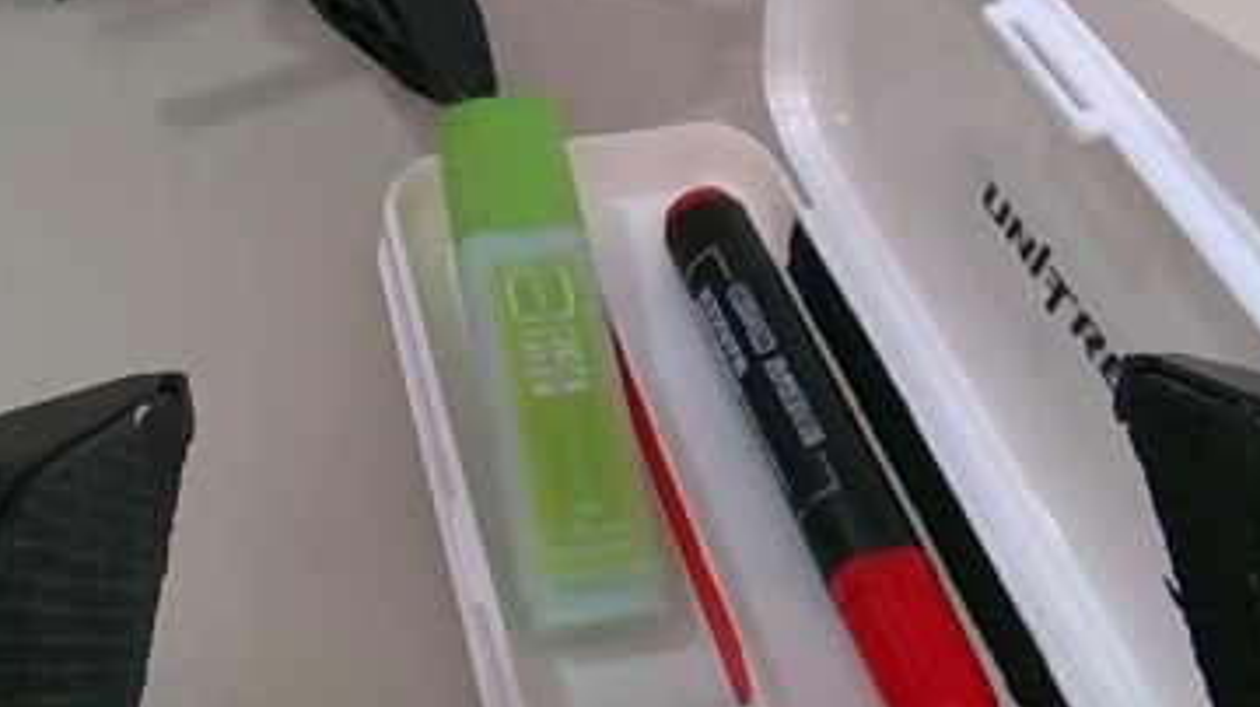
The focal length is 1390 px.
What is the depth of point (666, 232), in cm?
29.6
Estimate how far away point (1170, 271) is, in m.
0.187
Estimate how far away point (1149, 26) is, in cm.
38.7
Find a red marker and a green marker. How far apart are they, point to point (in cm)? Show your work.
Red marker: at (880, 575), depth ≈ 23.3 cm
Green marker: at (561, 442), depth ≈ 24.8 cm
Gap in the image plane ≈ 5.8 cm
Depth gap = 24.8 − 23.3 = 1.5 cm
Straight-line distance = √(gap in the image plane² + depth gap²) = √(5.8² + 1.5²) = 6.0 cm
